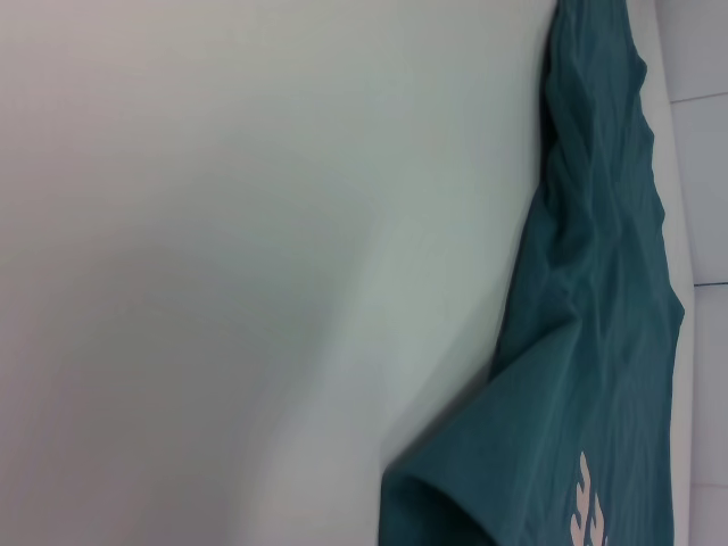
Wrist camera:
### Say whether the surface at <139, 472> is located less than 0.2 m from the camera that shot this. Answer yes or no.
Yes

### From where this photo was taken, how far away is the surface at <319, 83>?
About 0.173 m

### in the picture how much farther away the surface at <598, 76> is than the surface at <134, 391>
About 0.394 m

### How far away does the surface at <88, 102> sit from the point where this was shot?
About 0.110 m

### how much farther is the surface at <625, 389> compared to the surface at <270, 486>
About 0.380 m

